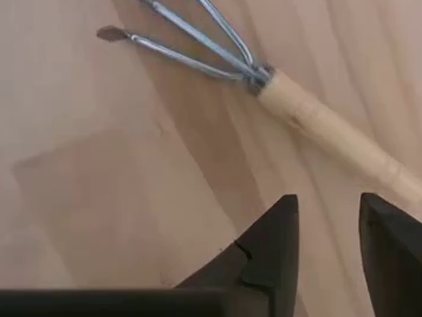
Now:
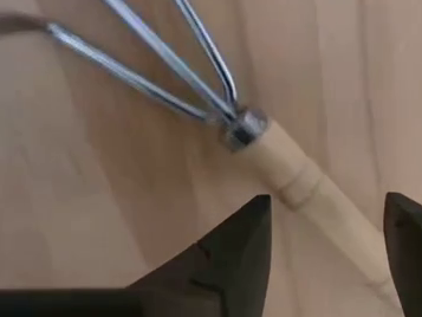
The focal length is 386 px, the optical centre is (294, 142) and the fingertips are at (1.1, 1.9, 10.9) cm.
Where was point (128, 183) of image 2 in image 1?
[192, 132]
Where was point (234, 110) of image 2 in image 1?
[252, 68]
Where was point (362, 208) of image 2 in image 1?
[355, 125]
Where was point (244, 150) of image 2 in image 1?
[262, 92]
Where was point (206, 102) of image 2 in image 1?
[233, 66]
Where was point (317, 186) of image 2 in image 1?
[316, 110]
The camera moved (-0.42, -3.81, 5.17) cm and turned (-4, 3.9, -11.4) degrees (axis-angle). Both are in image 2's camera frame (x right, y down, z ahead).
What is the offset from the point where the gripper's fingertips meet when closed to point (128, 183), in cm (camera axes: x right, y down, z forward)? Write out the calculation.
Match in image 1: (192, 132)
Lens distortion: small
With the camera's turn undone = (192, 132) rotated by (4, -3.9, 11.4) degrees = (170, 81)
Parallax in y = 81 - 183 = -102 px
Pixels from centre = 81 - 142 = -61 px
Depth = (focal length * move down - pixels from centre * move ahead) / parallax = (386 * (-3.81) - (-61) * 5.17) / (-102) = (-1470.66 - (-315.37)) / (-102) = -1155.29 / (-102) = 11.3 cm
Right of the camera = (x - centre x) * depth / focal length = (128 - 294) * 11.3 / 386 = -4.9 cm
Down from the camera = (y - centre y) * depth / focal length = (183 - 142) * 11.3 / 386 = 1.2 cm
Offset = (right, down, depth) - fingertips = (-4.9, 1.2, 11.3) - (1.1, 1.9, 10.9) = (-6.0, -0.7, 0.4) cm
Between the fingers? no
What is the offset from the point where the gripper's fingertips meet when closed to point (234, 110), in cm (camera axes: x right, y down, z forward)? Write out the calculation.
Match in image 1: (252, 68)
Lens distortion: small
With the camera's turn undone = (252, 68) rotated by (4, -3.9, 11.4) degrees = (243, 29)
Parallax in y = 29 - 110 = -81 px
Pixels from centre = 29 - 142 = -113 px
Depth = (focal length * move down - pixels from centre * move ahead) / parallax = (386 * (-3.81) - (-113) * 5.17) / (-81) = (-1470.66 - (-584.21)) / (-81) = -886.45 / (-81) = 10.9 cm
Right of the camera = (x - centre x) * depth / focal length = (234 - 294) * 10.9 / 386 = -1.7 cm
Down from the camera = (y - centre y) * depth / focal length = (110 - 142) * 10.9 / 386 = -0.9 cm
Offset = (right, down, depth) - fingertips = (-1.7, -0.9, 10.9) - (1.1, 1.9, 10.9) = (-2.8, -2.8, 0.0) cm
Between the fingers? no
